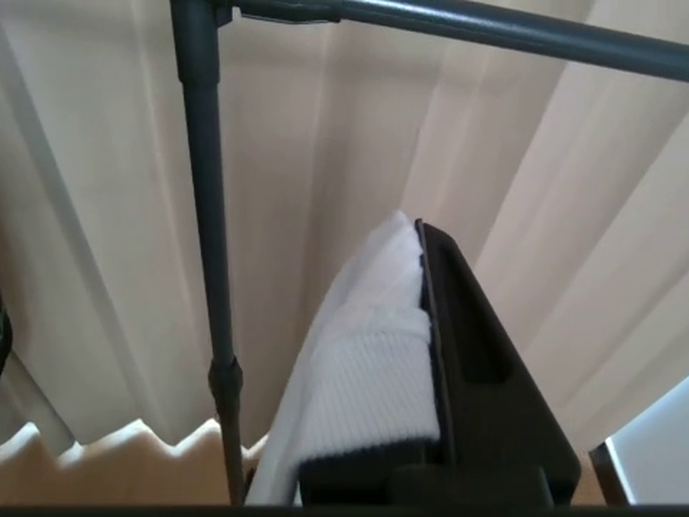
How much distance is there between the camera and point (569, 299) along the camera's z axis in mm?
823

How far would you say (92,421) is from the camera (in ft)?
3.801

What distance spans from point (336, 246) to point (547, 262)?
1.159 ft

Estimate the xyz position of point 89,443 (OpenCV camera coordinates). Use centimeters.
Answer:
(-64.5, 47.0, 122.1)

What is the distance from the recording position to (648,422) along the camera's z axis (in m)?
1.111

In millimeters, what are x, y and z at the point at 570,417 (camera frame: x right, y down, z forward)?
(591, 414, 1169)

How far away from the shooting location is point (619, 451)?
3.977ft

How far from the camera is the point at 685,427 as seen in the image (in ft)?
3.286

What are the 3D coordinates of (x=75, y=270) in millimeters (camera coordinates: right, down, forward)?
(-451, 21, 812)

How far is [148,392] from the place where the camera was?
1029 mm

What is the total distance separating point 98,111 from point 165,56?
0.111 metres

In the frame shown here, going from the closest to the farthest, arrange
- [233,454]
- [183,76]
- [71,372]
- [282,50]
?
1. [183,76]
2. [282,50]
3. [233,454]
4. [71,372]

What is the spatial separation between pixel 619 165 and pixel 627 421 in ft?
2.858

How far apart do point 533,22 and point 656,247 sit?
63.2 cm

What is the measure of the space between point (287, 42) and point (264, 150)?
140mm

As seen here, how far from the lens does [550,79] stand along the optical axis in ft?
1.793

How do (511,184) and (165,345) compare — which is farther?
(165,345)

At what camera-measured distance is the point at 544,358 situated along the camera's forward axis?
968 millimetres

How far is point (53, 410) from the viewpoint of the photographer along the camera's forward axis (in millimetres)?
1072

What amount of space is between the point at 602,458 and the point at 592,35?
139.0 cm

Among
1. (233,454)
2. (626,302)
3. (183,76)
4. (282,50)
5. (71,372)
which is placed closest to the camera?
(183,76)

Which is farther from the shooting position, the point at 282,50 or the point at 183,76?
the point at 282,50
